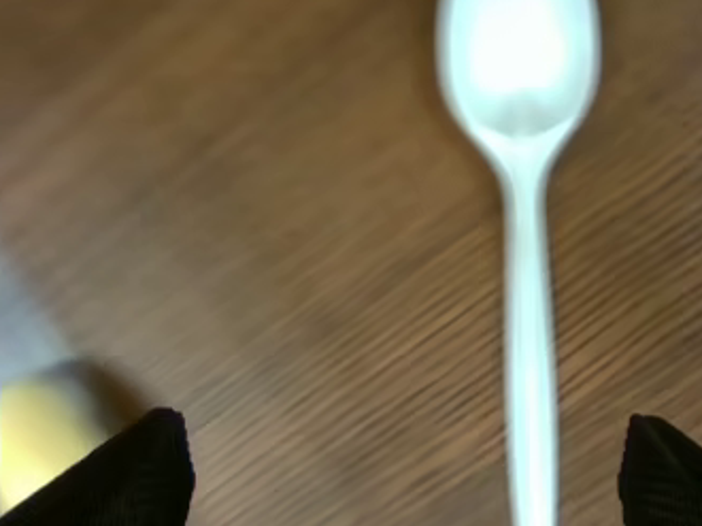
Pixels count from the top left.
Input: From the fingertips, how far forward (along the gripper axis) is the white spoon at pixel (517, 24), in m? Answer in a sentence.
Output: Projected onto the approach axis, the distance from the fingertips to the white spoon at pixel (517, 24) comes to 0.102 m.
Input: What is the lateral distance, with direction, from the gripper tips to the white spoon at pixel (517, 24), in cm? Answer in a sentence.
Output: The lateral move that lines the hand up with the white spoon at pixel (517, 24) is 2.8 cm right.
